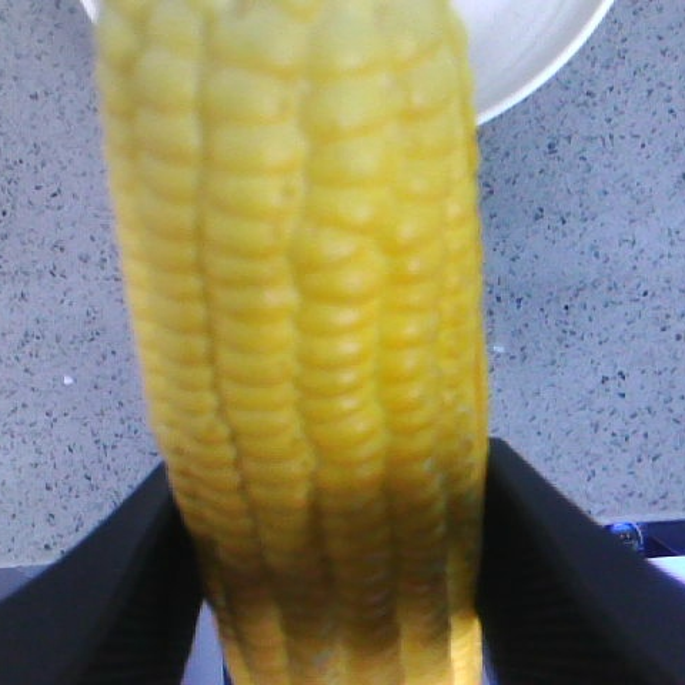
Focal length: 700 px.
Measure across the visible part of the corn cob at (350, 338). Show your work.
True size ≈ 4.4 cm
Edge pixels: (139, 350), (482, 332)
Apparent size = √((482 - 139)² + (350 - 332)²) = 343 px
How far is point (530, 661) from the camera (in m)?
0.063
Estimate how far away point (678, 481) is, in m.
0.236
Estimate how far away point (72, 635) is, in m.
0.069
